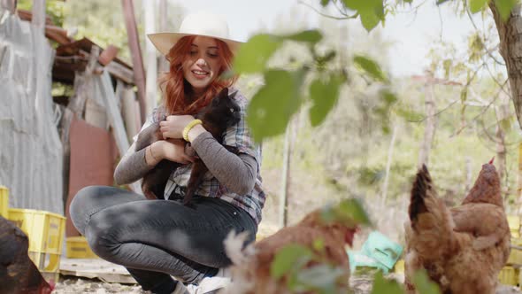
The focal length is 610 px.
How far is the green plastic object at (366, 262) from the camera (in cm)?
569.7
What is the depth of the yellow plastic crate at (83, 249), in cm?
669.5
